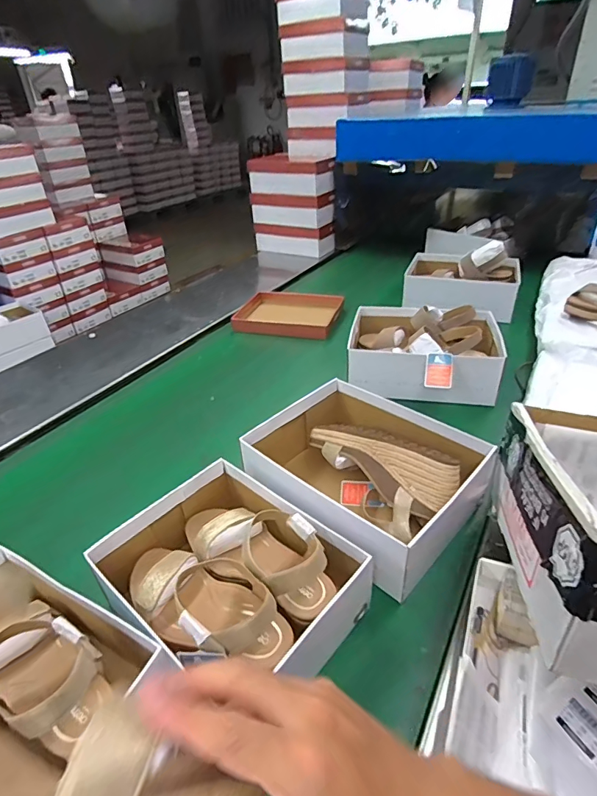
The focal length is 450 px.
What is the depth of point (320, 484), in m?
0.62
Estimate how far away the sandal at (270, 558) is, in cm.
54.4
